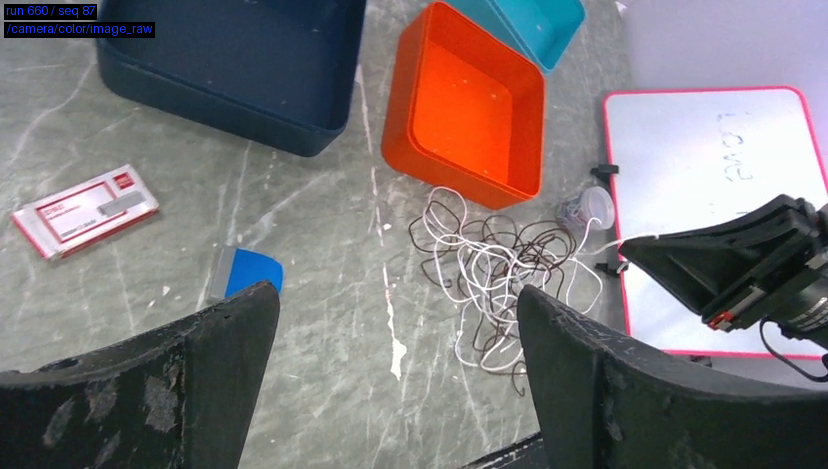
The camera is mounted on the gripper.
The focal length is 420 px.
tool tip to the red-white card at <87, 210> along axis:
11 centimeters
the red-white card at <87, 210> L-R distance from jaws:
22 centimeters to the left
